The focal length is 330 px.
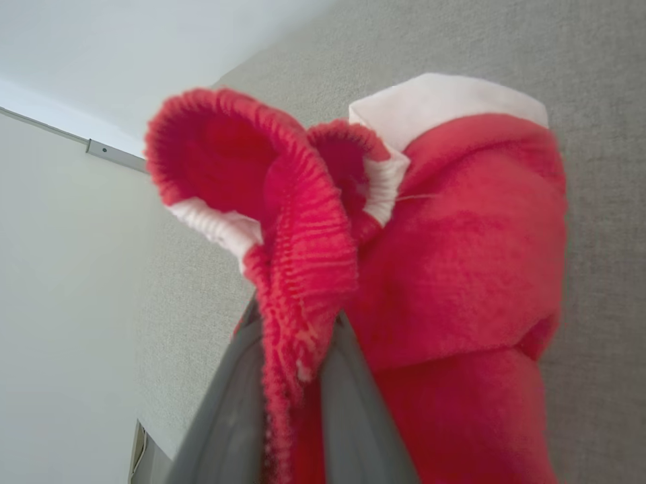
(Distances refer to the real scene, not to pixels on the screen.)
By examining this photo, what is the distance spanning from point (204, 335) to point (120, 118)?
0.662m

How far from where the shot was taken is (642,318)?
11.2 cm

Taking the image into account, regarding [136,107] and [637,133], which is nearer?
[637,133]

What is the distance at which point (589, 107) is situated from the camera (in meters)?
0.142

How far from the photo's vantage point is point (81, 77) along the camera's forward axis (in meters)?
0.578

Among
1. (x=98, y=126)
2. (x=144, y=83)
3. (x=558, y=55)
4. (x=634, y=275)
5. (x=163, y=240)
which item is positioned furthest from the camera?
(x=98, y=126)

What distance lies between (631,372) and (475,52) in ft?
0.552

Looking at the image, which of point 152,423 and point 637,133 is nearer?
point 637,133

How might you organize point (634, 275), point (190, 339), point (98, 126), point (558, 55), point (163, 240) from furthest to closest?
point (98, 126), point (163, 240), point (190, 339), point (558, 55), point (634, 275)

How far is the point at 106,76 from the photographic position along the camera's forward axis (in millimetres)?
568

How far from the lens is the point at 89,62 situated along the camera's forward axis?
0.536 metres

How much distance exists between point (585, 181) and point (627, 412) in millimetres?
83

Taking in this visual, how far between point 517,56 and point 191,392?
0.918 ft

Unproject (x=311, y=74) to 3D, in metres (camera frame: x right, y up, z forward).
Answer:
(-0.010, 0.141, 0.279)

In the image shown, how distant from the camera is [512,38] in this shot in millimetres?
177

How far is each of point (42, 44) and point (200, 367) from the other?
0.638m

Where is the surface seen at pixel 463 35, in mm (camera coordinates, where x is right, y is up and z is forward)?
(83, 122, 197)

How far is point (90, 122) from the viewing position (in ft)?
2.317

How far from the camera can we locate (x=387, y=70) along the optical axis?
22.2 cm

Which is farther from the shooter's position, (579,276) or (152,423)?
(152,423)

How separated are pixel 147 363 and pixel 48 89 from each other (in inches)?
27.43

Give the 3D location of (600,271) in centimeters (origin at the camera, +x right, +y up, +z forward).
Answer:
(10.0, -1.1, 12.2)

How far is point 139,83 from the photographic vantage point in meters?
0.569
